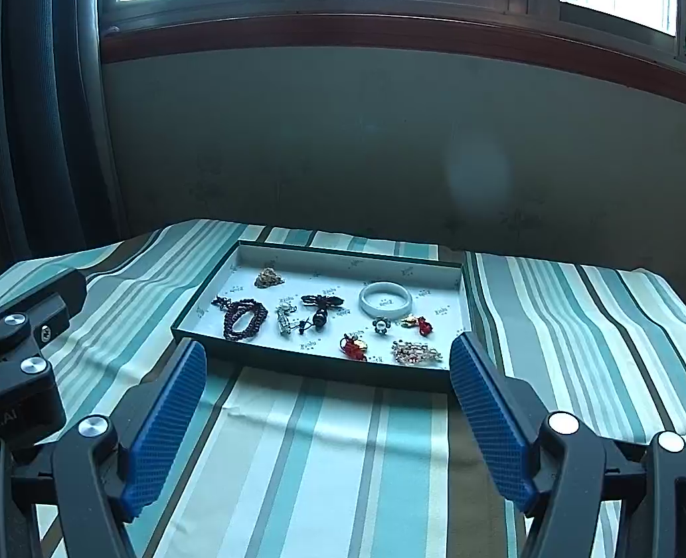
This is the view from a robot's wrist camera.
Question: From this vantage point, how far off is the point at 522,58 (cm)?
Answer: I'd say 70.1 centimeters.

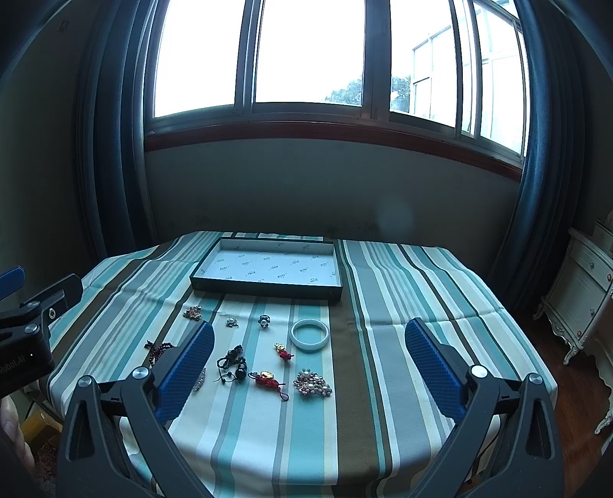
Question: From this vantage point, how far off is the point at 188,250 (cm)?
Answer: I'd say 68.6 centimeters.

